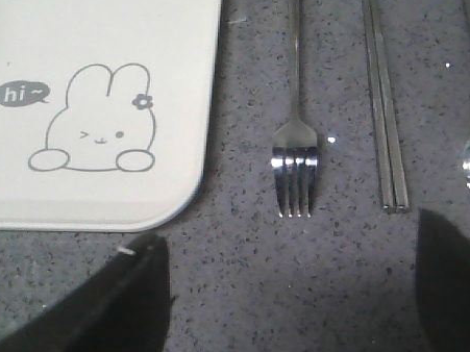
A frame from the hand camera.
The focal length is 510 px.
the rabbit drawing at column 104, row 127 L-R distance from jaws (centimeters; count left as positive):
10.5
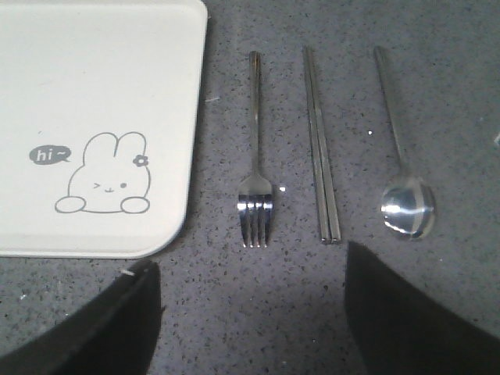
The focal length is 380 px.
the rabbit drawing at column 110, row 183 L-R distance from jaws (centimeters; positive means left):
10.6
